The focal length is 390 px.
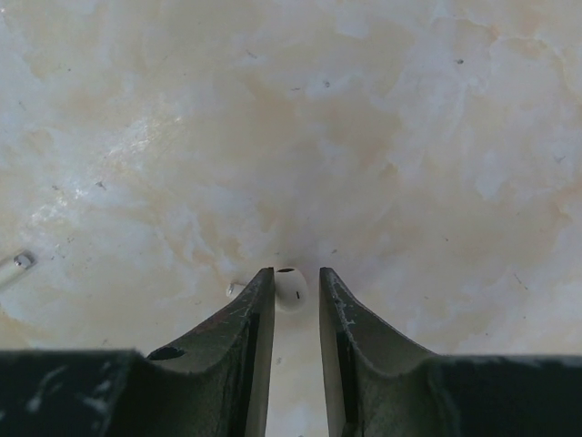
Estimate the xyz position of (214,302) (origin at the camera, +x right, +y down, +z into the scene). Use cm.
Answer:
(-3.1, 3.4, 16.2)

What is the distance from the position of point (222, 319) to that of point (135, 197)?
2.96 inches

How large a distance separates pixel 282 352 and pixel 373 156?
93mm

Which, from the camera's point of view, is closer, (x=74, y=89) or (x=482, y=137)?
(x=74, y=89)

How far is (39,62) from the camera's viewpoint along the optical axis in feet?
0.439

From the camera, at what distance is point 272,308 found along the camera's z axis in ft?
0.432

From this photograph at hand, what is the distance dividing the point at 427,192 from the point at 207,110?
9.4cm

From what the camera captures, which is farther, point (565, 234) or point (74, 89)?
point (565, 234)

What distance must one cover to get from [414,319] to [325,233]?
0.060 m

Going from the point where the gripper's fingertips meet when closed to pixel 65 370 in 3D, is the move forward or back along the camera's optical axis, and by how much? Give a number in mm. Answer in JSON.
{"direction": "back", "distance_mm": 116}

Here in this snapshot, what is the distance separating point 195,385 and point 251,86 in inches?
4.76

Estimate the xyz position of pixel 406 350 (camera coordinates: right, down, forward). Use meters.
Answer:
(0.022, 0.025, 0.073)

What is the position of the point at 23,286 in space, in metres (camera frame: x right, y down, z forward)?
(-0.100, 0.025, 0.150)

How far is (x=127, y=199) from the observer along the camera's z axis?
0.148 metres

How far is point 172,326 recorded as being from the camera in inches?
6.36

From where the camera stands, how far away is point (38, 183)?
142 millimetres

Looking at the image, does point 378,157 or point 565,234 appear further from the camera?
point 565,234

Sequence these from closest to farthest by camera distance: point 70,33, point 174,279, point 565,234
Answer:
1. point 70,33
2. point 174,279
3. point 565,234

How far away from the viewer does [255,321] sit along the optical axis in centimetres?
9.3

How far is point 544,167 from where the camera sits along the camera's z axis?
0.169 meters

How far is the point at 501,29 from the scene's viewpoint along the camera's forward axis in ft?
0.500

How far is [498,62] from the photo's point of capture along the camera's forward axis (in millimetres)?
155

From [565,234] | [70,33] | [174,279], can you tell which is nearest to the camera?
[70,33]

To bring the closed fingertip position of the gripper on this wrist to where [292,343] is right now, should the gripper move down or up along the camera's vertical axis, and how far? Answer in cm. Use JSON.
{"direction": "down", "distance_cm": 3.3}

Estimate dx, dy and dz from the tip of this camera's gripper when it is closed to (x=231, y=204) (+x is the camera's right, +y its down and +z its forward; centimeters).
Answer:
(-2.5, -2.7, 0.5)

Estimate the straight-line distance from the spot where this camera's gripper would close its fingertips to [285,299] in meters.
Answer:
0.020

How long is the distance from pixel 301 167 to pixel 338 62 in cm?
4.2
